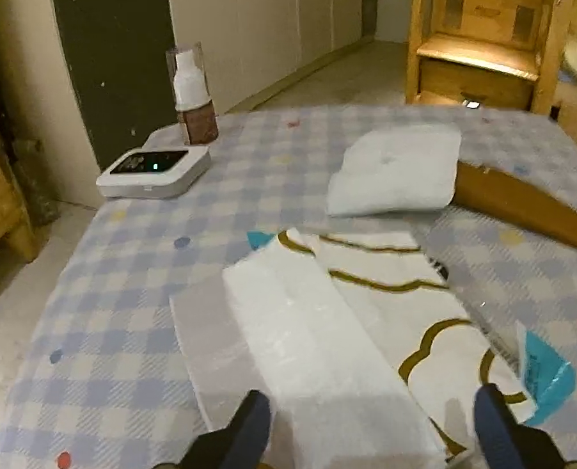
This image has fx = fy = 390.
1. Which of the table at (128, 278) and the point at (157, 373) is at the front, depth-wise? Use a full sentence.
Comparing how far the table at (128, 278) and the point at (157, 373) are from the camera, the nearer is the point at (157, 373).
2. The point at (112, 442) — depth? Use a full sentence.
The distance from the camera to the point at (112, 442) is 14.4 cm.
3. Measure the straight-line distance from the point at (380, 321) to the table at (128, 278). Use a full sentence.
Taking depth into account, the point at (380, 321) and the table at (128, 278) are 15.4 cm apart.
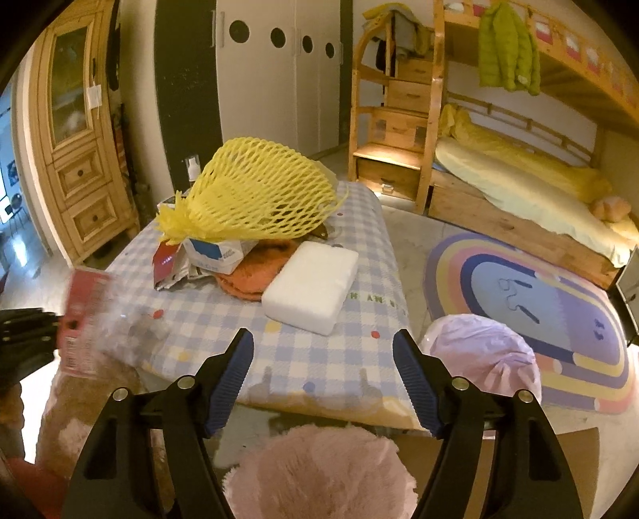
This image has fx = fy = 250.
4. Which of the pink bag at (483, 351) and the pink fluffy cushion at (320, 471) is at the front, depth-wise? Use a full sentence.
Comparing how far the pink bag at (483, 351) and the pink fluffy cushion at (320, 471) are from the camera, the nearer is the pink fluffy cushion.
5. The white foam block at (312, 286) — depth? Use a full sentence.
The distance from the camera to the white foam block at (312, 286) is 22.6 cm.
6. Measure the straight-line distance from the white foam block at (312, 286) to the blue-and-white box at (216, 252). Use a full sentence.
Taking depth into account, the white foam block at (312, 286) and the blue-and-white box at (216, 252) are 9.9 cm apart.
